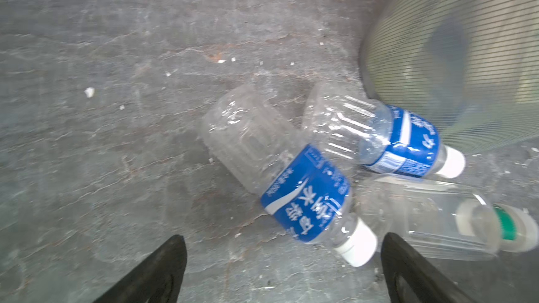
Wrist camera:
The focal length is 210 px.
Q: gripper has to go left to reach the blue label at pixel (304, 197)? Write 1 for yes and 0 for no.
A: 0
Q: Fingertips: closer than 10 cm to the white-labelled bottle at pixel (442, 216)? Write 1 for yes and 0 for no.
A: 0
Q: How much reach is still needed along the approach axis to get level with the blue label at pixel (304, 197)? Use cm. Reply in plain English.
A: Close to 4.8 cm.
